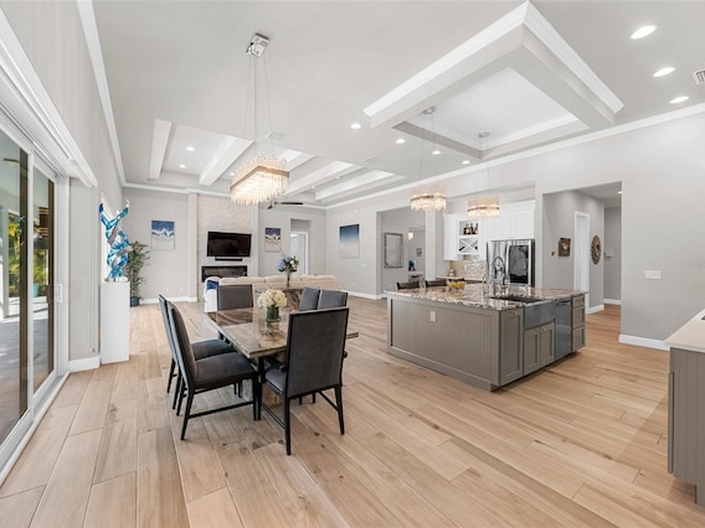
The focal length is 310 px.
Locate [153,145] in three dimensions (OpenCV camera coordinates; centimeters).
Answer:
(-368, -218, 554)

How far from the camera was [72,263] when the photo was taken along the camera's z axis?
10.1 ft

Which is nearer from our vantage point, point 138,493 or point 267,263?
point 138,493

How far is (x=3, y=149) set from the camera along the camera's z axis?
181cm

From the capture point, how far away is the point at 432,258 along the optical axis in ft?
25.7

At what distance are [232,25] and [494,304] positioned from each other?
3.36 m

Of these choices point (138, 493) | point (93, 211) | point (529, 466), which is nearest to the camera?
point (138, 493)

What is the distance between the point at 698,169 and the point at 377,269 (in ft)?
21.5

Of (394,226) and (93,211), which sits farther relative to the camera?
(394,226)

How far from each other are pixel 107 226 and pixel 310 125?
297 cm

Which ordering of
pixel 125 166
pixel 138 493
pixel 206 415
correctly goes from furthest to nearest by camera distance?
1. pixel 125 166
2. pixel 206 415
3. pixel 138 493

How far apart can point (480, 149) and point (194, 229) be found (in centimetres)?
734

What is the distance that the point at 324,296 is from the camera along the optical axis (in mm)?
3191

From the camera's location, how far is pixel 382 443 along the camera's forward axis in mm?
2173

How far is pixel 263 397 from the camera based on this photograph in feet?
8.83

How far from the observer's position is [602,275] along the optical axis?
7783mm

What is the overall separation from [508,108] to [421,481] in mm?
4715

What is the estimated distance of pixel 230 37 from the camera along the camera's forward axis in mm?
2676

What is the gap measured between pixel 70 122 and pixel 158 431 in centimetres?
235

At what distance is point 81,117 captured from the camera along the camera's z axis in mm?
2528

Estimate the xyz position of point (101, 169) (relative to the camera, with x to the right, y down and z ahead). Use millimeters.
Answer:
(-3112, -1173, 3680)

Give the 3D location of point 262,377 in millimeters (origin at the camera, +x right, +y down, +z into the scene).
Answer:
(-674, 840, 2279)

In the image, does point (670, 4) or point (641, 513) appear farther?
point (670, 4)
